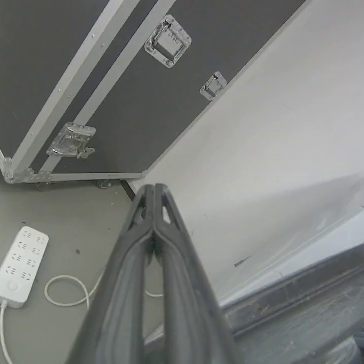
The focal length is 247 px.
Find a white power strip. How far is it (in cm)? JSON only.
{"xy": [17, 267], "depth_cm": 70.2}
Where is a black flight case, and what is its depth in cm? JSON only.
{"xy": [78, 75], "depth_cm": 66.6}
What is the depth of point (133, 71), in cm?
78.1
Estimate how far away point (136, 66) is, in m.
0.770
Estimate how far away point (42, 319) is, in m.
0.670
